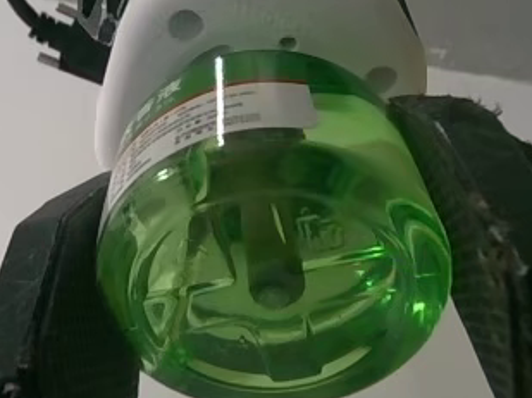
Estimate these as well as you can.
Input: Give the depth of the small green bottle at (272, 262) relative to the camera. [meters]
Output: Close to 0.081 meters.
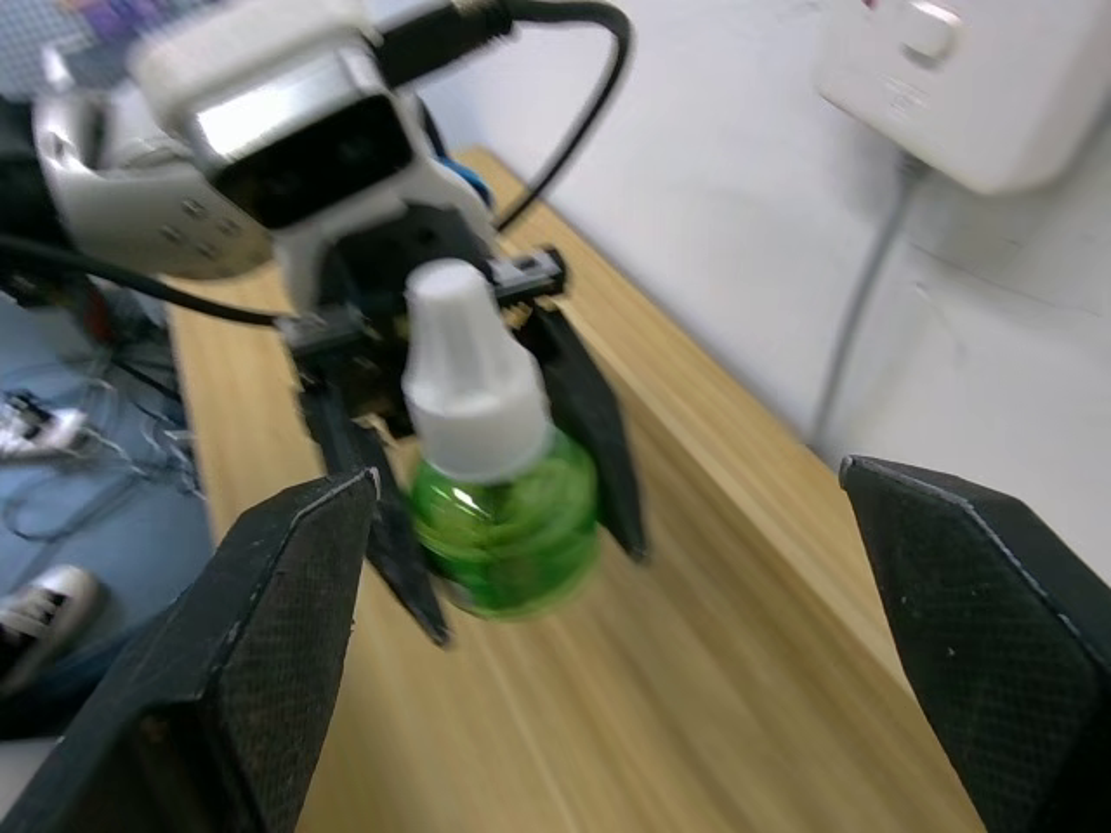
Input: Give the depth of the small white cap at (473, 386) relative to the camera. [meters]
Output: Close to 0.129 meters.
